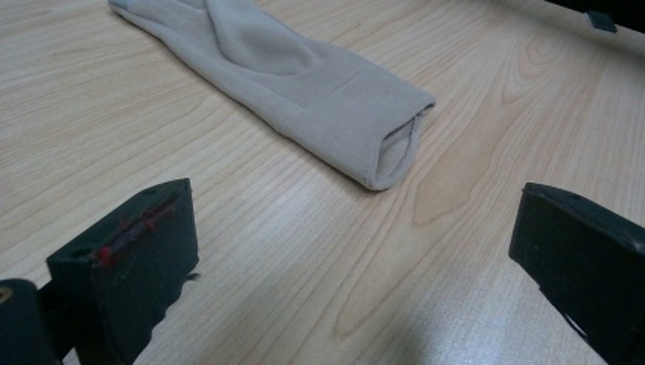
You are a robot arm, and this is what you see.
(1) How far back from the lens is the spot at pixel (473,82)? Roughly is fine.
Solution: 228 mm
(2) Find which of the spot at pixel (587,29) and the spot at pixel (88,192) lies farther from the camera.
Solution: the spot at pixel (587,29)
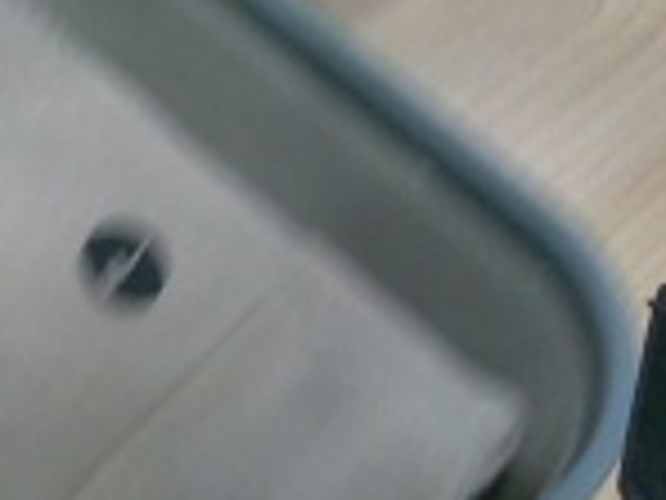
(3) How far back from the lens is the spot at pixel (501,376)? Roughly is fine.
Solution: 182 mm
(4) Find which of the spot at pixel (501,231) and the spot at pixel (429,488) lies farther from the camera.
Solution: the spot at pixel (501,231)
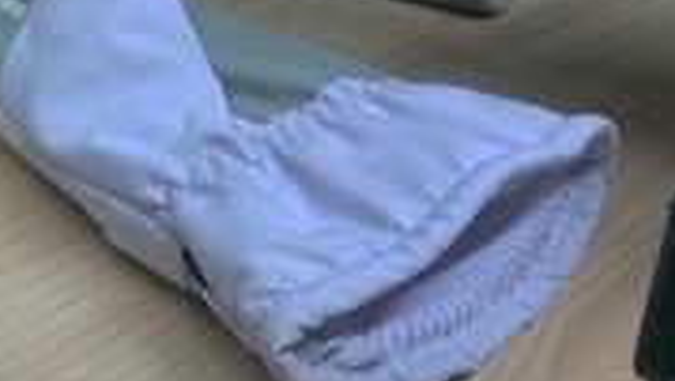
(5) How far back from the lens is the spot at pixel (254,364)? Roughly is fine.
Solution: 178 mm
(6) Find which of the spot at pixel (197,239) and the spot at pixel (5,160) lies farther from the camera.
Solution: the spot at pixel (5,160)
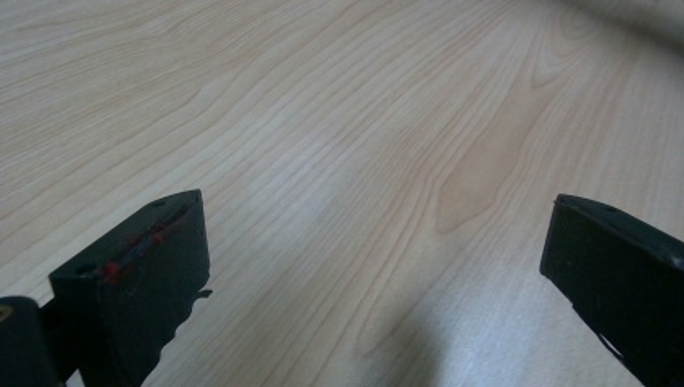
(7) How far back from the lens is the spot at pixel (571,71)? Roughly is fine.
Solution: 223 mm
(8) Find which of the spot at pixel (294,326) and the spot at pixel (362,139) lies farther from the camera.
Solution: the spot at pixel (362,139)
